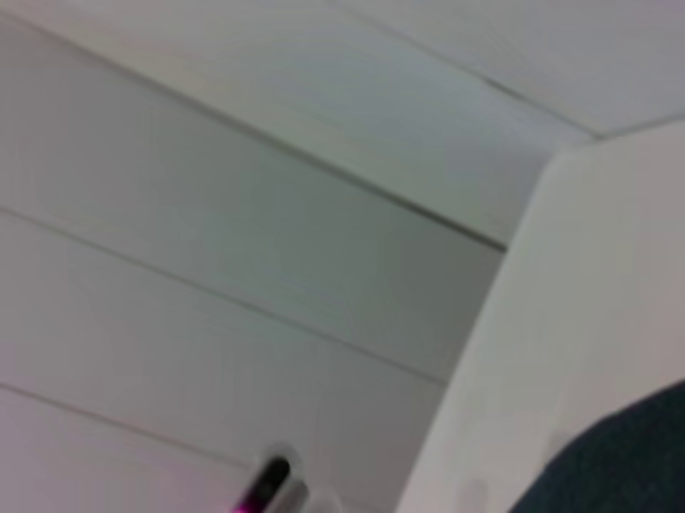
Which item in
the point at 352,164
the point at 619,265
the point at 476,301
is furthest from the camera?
the point at 476,301

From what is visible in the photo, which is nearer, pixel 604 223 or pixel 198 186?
pixel 604 223

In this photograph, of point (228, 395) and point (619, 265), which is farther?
point (228, 395)

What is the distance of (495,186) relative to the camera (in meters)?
1.071

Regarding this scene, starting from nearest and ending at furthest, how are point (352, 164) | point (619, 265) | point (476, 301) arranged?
point (619, 265) < point (352, 164) < point (476, 301)

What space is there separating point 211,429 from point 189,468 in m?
0.106

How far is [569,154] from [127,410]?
1164 millimetres

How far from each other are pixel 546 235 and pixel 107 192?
40.76 inches

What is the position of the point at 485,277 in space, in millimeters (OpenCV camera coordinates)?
(338, 45, 1612)

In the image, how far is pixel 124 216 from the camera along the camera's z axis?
57.41 inches

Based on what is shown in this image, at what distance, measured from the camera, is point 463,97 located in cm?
75.8

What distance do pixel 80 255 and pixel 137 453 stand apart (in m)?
0.478

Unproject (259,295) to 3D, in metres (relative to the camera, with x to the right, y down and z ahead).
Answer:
(-0.213, 0.086, 1.531)

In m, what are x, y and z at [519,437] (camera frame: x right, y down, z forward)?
(0.170, 0.178, 0.650)

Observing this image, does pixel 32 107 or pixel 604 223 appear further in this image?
pixel 32 107

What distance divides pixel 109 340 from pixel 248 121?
59.0cm

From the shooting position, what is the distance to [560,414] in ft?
1.968

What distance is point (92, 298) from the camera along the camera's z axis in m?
1.467

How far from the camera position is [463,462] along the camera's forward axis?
741mm

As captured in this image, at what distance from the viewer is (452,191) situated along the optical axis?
1247mm

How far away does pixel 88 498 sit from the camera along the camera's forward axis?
150.9cm

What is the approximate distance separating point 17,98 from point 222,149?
43.6cm

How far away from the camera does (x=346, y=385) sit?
1.591 m
